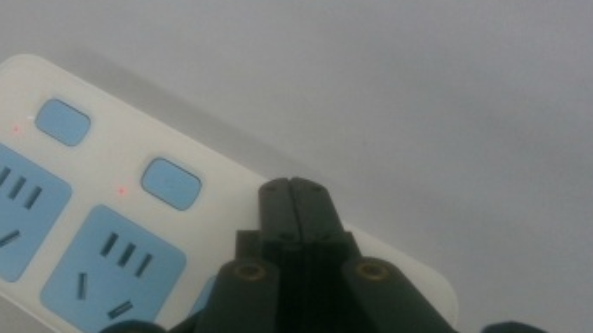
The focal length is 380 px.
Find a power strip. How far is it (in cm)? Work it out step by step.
Pixel: (46, 211)
Opposite edges: (19, 305), (146, 115)
Apparent span = √((146 − 19)² + (305 − 115)²) = 229 px
Real span ≈ 6.9 cm
Distance from the camera = focal length × real span ÷ apparent span = 380 × 6.9 ÷ 229 = 11.4 cm
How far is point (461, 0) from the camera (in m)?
0.152
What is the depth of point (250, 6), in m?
0.157
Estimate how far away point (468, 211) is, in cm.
13.8
